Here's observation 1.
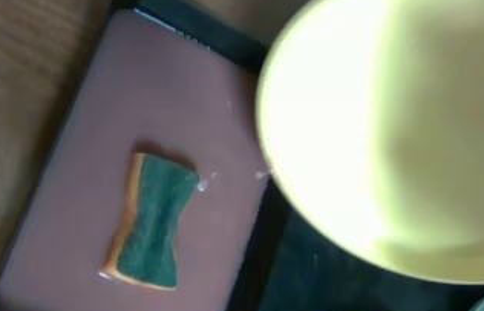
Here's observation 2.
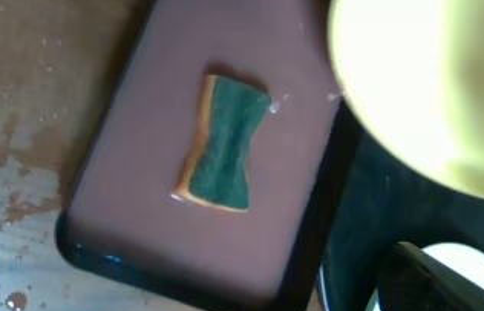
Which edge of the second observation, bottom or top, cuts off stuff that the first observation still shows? top
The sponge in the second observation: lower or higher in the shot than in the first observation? higher
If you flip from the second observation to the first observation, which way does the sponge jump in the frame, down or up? down
